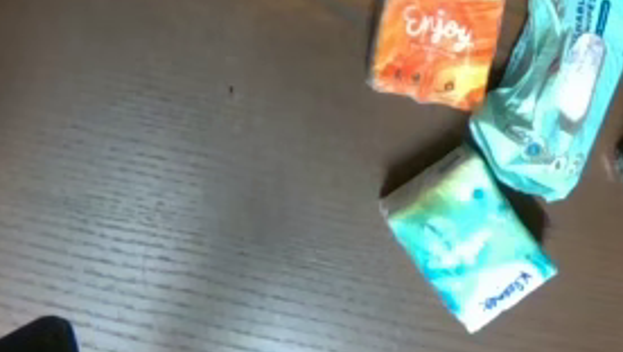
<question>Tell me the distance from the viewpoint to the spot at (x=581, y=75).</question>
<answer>Along the camera's viewing axis, the spot at (x=581, y=75) is 30.8 cm out.</answer>
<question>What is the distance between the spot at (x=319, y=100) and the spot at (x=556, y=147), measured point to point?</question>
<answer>The direct distance between the spot at (x=319, y=100) and the spot at (x=556, y=147) works out to 11.1 cm.</answer>
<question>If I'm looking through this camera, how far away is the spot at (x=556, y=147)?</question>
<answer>Along the camera's viewing axis, the spot at (x=556, y=147) is 31.5 cm out.</answer>
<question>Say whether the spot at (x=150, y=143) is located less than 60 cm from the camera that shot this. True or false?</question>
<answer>True.</answer>
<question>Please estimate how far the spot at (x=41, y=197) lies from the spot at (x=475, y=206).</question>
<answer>The spot at (x=475, y=206) lies at a distance from the spot at (x=41, y=197) of about 19.5 cm.</answer>
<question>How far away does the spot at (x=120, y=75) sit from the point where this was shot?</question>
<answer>The spot at (x=120, y=75) lies at roughly 33.9 cm from the camera.</answer>
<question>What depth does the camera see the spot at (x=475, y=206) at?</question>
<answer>The estimated depth of the spot at (x=475, y=206) from the camera is 32.8 cm.</answer>
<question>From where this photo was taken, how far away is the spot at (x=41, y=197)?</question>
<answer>As far as I can tell, the spot at (x=41, y=197) is 35.3 cm from the camera.</answer>
